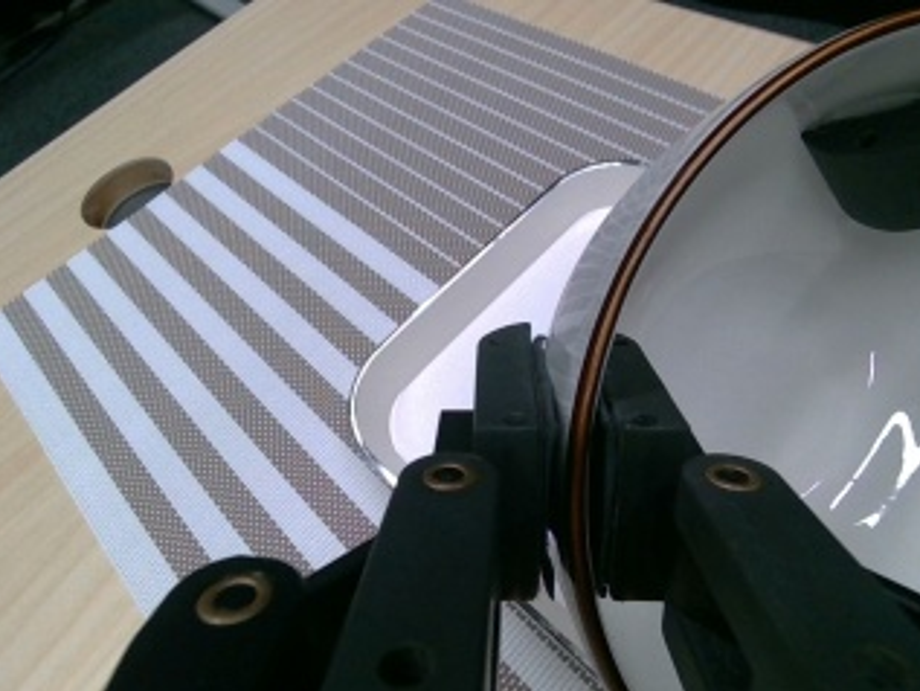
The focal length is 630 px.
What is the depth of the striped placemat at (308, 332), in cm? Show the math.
Physical size ≈ 30.1 cm
Opposite edges: (75, 500), (663, 79)
Size in pixels = sqrt((663 - 75)^2 + (500 - 79)^2) = 723 px
Depth = focal length * physical size / size in pixels = 630 * 30.1 / 723 = 26.2 cm
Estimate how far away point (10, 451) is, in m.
0.245
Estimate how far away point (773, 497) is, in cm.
6.6
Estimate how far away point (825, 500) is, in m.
0.154
